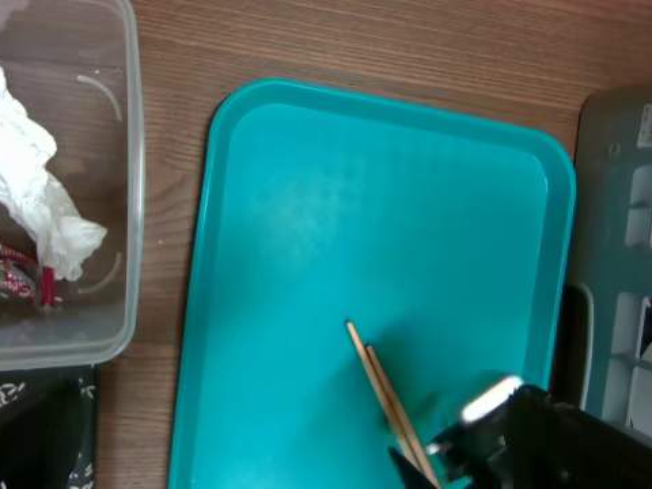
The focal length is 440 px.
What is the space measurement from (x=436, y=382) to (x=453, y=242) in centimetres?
11.6

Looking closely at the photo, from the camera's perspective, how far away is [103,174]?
29.3 centimetres

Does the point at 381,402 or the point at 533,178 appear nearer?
the point at 381,402

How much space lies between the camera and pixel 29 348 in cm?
20.7

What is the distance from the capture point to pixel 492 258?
14.95 inches

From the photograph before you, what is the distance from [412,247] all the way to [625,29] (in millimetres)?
283

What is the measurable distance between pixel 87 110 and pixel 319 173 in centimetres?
16.8

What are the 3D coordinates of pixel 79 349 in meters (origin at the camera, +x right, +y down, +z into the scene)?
(-0.121, 0.052, 0.209)

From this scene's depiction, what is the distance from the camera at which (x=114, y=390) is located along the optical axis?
0.303 meters

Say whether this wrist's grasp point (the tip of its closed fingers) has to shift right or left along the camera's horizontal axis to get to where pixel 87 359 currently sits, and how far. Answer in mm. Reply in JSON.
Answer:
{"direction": "left", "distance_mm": 109}

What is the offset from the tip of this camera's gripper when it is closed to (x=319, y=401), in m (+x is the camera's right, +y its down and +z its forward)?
(0.002, 0.088, 0.248)

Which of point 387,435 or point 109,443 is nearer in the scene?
point 109,443

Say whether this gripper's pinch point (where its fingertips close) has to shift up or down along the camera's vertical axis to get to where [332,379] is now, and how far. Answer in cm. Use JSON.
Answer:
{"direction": "down", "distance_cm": 7.1}

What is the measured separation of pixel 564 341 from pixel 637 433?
8.8cm

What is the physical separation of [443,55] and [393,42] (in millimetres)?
44

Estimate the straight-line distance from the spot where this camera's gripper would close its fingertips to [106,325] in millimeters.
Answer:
197

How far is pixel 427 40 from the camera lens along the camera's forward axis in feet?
1.166

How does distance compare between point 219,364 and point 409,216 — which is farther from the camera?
point 409,216

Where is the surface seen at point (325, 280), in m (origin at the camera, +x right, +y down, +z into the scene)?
(-0.001, 0.028, 0.340)

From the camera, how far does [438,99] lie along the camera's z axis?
1.183 feet

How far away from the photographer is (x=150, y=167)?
302 millimetres

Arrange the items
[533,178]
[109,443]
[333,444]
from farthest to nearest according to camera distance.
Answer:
[533,178]
[333,444]
[109,443]

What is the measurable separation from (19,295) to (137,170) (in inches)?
5.71

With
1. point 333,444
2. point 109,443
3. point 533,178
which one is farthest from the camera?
point 533,178

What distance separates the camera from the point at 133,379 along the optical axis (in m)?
0.306

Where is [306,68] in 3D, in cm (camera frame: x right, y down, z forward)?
(-1.5, -13.1, 32.9)

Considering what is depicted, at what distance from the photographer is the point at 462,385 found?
378mm
